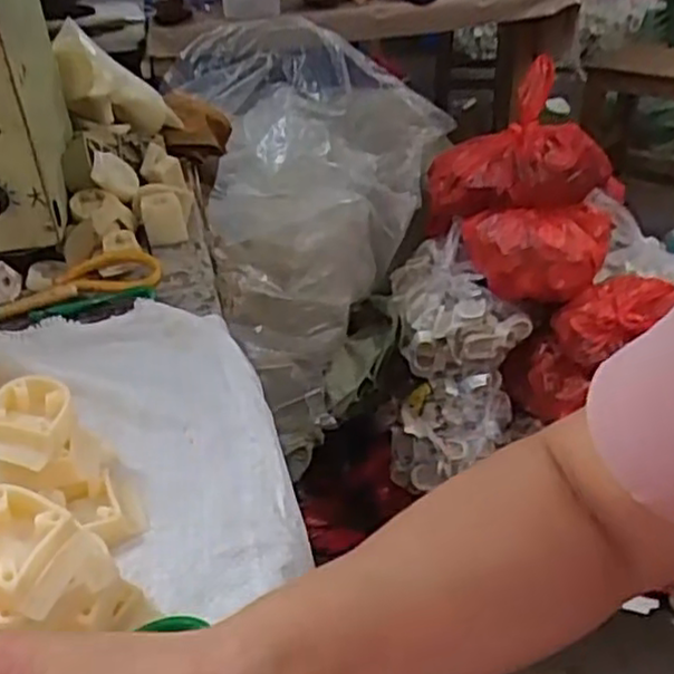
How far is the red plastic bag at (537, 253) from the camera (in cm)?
120.6
